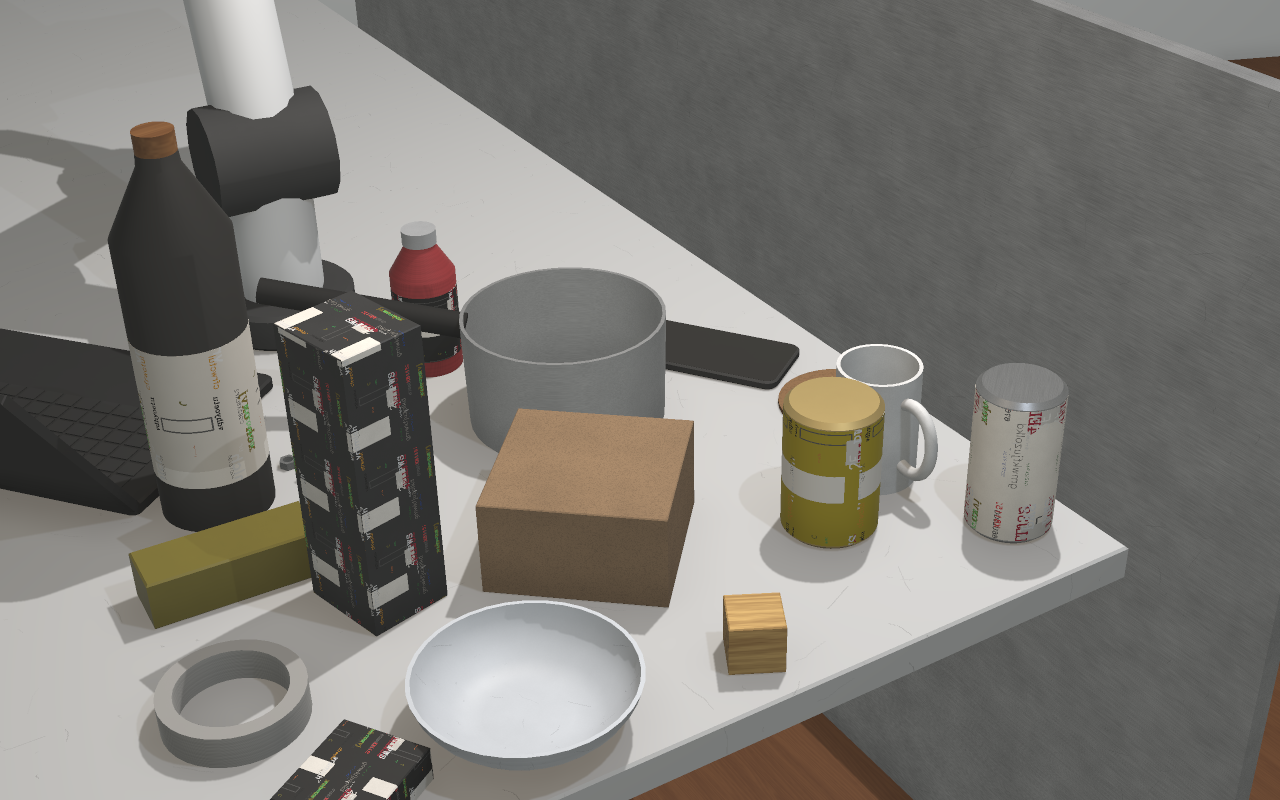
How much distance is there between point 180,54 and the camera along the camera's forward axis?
7.339ft

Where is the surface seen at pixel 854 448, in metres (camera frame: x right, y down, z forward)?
(0.154, 0.035, 1.208)

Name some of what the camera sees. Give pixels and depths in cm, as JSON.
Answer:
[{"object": "pot", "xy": [541, 333], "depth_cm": 148.0}, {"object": "bottle", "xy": [427, 287], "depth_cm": 144.3}]

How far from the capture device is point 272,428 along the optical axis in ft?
4.66

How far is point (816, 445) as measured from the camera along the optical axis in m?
1.21

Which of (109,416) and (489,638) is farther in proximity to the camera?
(109,416)

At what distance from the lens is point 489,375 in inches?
52.80

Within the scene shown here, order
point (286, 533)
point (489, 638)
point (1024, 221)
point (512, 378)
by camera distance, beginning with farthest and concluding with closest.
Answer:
point (1024, 221) → point (512, 378) → point (286, 533) → point (489, 638)

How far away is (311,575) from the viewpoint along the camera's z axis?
1214 mm

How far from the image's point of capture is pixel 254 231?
150.1 centimetres

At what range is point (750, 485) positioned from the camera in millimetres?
1331

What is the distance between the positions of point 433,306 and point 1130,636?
0.71 metres

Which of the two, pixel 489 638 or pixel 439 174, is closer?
pixel 489 638

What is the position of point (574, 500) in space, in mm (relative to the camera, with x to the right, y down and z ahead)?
(-46, 71, 1183)

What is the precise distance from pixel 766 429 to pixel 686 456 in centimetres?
17.6

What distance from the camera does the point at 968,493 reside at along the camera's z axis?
1263mm

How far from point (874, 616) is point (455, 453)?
1.268 ft

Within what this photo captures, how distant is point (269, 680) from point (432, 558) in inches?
5.49
